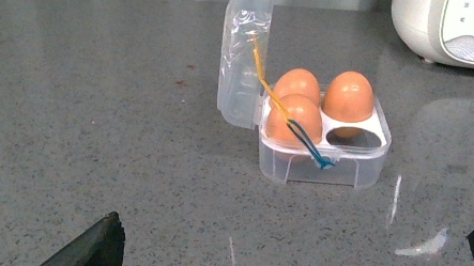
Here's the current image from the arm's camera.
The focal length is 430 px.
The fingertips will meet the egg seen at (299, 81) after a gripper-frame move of 24 mm to the right, 64 mm down and 246 mm forward.
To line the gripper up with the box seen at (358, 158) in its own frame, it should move 63 mm to the right and 96 mm down.
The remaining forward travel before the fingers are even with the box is 181 mm.
